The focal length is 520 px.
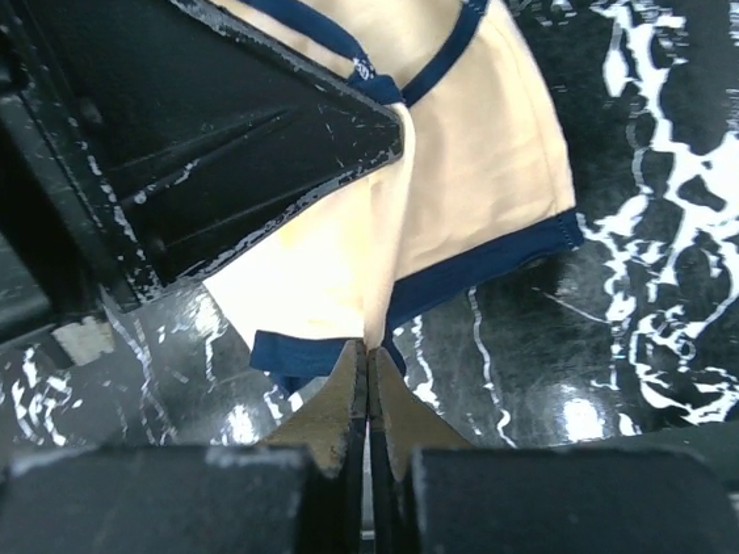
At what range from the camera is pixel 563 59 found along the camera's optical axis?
0.637 ft

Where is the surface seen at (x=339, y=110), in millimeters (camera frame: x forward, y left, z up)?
(126, 7, 40)

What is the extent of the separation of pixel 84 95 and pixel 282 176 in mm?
45

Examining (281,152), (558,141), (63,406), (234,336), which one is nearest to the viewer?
(281,152)

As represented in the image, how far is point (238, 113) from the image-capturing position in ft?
0.365

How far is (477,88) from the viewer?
0.193 m

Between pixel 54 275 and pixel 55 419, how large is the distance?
0.255m

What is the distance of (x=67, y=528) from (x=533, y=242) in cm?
18.5

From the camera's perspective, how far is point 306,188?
131 millimetres

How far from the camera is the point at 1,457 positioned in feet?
1.045

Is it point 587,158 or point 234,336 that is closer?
point 587,158

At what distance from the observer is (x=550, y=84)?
0.197 metres

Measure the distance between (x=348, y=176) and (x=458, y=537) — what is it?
0.114 meters

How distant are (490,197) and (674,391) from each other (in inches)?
4.20

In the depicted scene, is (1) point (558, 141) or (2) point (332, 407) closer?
(2) point (332, 407)

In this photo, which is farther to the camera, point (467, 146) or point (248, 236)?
point (467, 146)

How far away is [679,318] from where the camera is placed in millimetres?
196

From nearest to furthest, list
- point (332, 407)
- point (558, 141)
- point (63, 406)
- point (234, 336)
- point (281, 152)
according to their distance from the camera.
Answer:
point (332, 407) → point (281, 152) → point (558, 141) → point (234, 336) → point (63, 406)

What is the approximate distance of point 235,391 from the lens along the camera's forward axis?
260 mm

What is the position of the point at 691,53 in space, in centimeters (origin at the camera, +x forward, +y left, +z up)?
(18.2, -11.4, 8.0)

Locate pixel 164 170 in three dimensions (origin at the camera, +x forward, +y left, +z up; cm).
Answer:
(10.7, 4.2, 2.2)

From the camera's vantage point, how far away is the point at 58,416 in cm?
29.9
